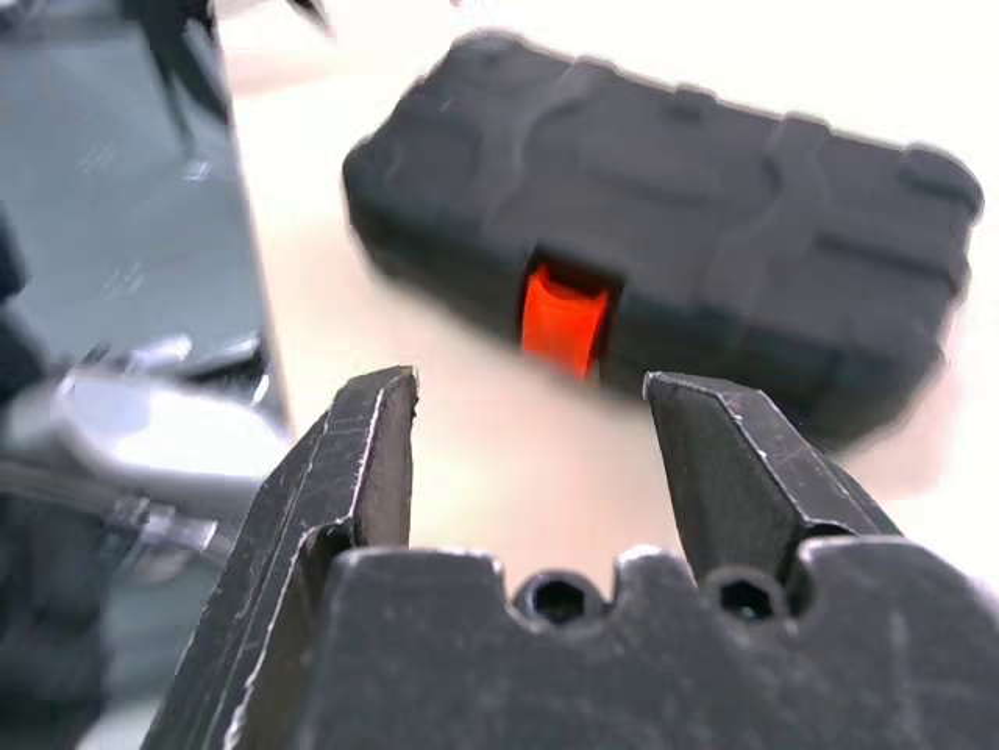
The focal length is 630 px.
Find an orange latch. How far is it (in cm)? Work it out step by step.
Pixel: (564, 316)
Opposite edges: (525, 307), (598, 335)
Apparent span = √((598 − 525)² + (335 − 307)²) = 78 px
Actual span ≈ 2.8 cm
Distance = focal length × actual span ÷ apparent span = 630 × 2.8 ÷ 78 = 22.6 cm
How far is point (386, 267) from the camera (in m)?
0.272
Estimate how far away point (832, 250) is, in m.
0.215
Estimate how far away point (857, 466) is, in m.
0.228
